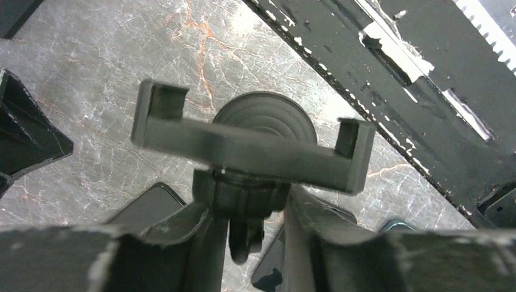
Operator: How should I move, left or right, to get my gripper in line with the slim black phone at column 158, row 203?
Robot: Left.
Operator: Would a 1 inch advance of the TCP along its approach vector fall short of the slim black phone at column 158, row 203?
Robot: Yes.
